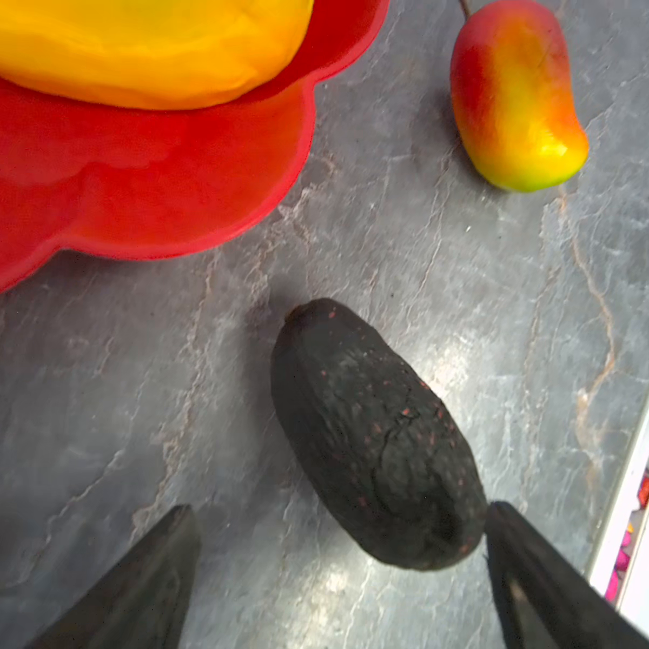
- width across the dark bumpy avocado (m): 0.048
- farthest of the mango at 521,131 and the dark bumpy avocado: mango
